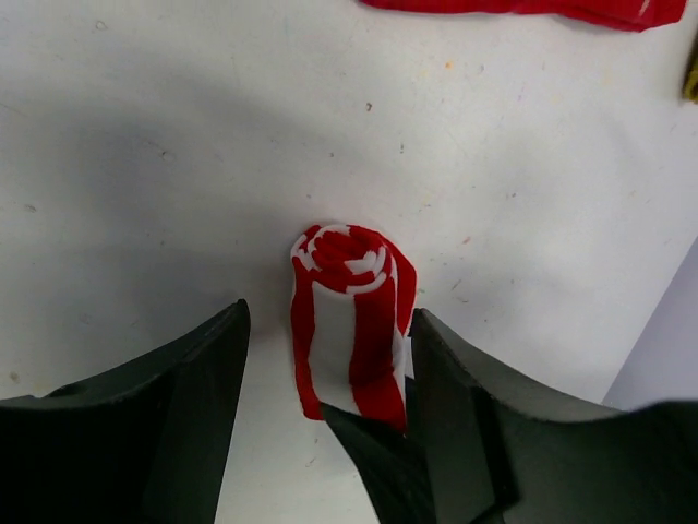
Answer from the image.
Give the straight-line distance between the red-and-white striped fabric sock at (354, 292) and the tool tip.
13 mm
